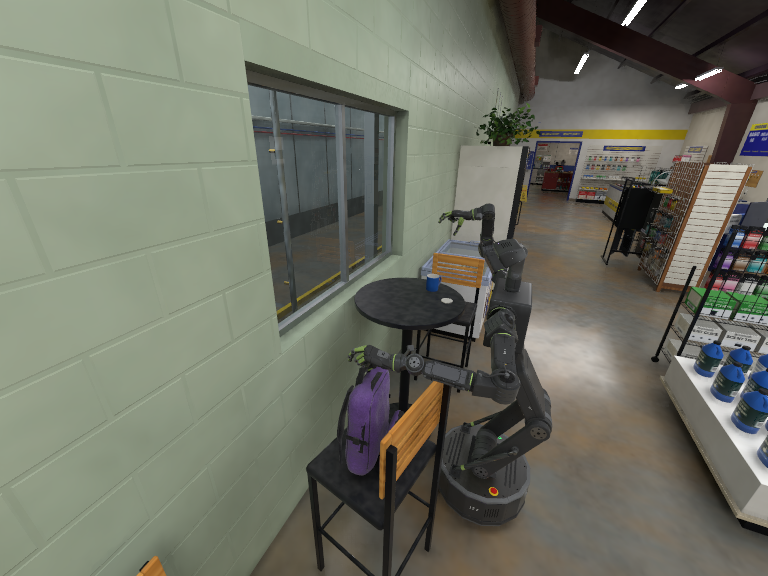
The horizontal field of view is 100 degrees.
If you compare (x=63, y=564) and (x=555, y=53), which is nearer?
(x=63, y=564)

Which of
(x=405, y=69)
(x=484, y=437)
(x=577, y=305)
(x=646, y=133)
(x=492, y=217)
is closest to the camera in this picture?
(x=492, y=217)

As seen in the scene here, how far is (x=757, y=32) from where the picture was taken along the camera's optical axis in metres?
6.326

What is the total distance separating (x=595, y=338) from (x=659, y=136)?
12.344 metres

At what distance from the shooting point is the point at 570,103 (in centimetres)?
1210.9

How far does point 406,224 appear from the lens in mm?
2785

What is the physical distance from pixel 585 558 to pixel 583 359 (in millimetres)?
1947

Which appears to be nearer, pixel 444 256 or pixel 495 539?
pixel 495 539

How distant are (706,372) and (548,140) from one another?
12915 millimetres

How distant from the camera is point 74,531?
0.815 meters

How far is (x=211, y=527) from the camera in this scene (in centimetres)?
125.7

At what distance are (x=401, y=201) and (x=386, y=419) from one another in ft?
6.082

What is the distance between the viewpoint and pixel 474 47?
4005mm

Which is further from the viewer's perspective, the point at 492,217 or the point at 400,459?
the point at 492,217

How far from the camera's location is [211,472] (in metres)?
1.209

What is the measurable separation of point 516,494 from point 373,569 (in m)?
0.805

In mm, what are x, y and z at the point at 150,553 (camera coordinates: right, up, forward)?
(-740, -841, 1028)

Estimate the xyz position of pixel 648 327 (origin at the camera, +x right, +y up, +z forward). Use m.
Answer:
(3.111, -0.465, 3.816)

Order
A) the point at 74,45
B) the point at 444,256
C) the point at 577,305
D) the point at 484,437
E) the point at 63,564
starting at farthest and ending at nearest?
the point at 577,305 > the point at 444,256 > the point at 484,437 > the point at 63,564 > the point at 74,45

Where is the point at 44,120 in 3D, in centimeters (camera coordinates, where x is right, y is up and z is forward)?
(-66.8, 33.0, 63.8)

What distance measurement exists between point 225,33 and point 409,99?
166.6cm

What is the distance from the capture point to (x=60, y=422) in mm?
749

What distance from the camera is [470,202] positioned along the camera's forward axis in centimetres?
430.4
